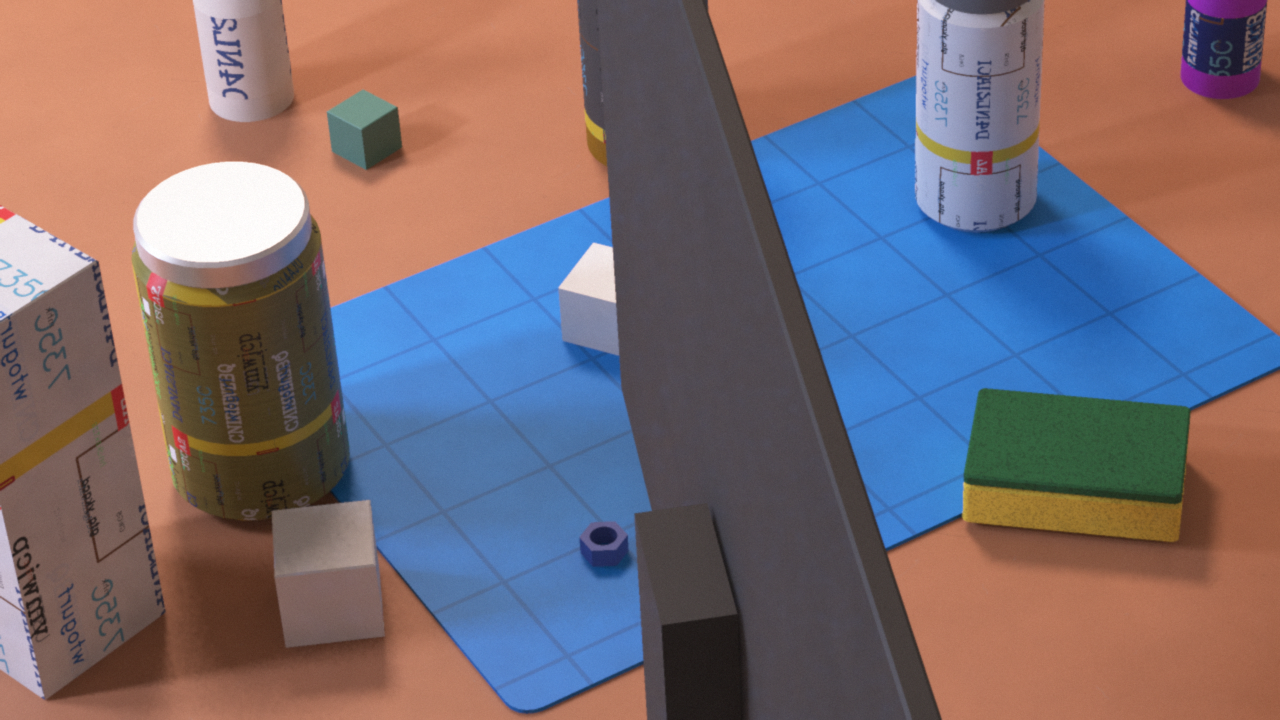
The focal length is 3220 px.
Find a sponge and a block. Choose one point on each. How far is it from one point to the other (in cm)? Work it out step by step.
Sponge: at (1076, 464), depth ≈ 146.3 cm
Block: at (327, 573), depth ≈ 141.4 cm
Difference across the image ≈ 33.9 cm
Depth difference = 146.3 - 141.4 = 4.9 cm
Straight-line distance = √(difference across the image² + depth difference²) = √(33.9² + 4.9²) = 34.3 cm
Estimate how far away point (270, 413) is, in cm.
145.8
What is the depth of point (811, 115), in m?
1.742
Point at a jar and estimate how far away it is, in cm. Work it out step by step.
Position in the image: (240, 340)
Edges: (214, 163), (263, 519)
Size in pixels = √((263 - 214)² + (519 - 163)²) = 359 px
True size ≈ 16.7 cm
Distance from the camera = focal length · true size / size in pixels = 3220 · 16.7 / 359 = 149.8 cm
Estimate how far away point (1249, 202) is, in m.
1.664
